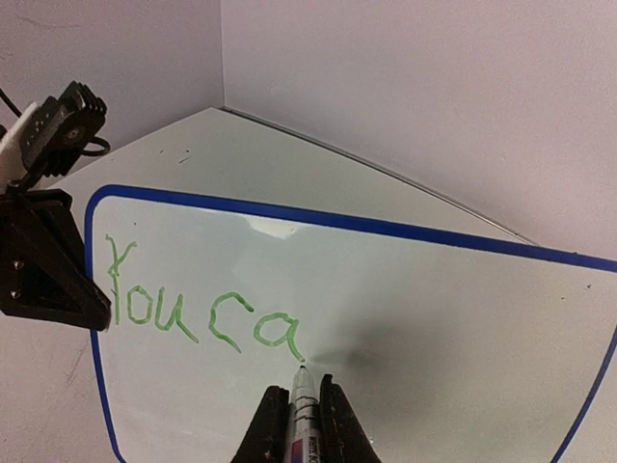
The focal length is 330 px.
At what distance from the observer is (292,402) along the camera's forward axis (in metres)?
0.085

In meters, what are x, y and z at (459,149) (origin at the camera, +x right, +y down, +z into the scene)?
(0.245, -0.129, 0.467)

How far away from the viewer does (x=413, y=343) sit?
136 millimetres

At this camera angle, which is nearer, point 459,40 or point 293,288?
point 293,288

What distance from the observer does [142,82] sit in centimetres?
54.8

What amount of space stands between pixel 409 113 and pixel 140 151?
477 mm

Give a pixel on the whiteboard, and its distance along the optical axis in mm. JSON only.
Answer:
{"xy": [415, 290], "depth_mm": 133}

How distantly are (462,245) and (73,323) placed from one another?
0.206 m

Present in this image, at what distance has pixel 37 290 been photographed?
154 millimetres

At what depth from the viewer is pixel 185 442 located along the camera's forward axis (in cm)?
16.4

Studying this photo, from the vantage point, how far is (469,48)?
37.3 centimetres

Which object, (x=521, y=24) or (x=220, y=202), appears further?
(x=521, y=24)

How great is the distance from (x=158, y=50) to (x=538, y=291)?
26.83 inches

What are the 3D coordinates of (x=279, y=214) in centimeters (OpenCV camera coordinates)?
(-0.9, -0.7, 13.9)

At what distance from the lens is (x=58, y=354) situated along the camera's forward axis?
0.858 feet

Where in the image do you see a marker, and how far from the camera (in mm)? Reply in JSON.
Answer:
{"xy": [301, 394], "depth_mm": 87}

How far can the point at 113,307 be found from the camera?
16.0 cm

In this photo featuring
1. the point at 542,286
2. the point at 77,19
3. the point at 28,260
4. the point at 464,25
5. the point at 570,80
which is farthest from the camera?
the point at 77,19

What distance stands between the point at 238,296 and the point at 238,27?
64.8 cm
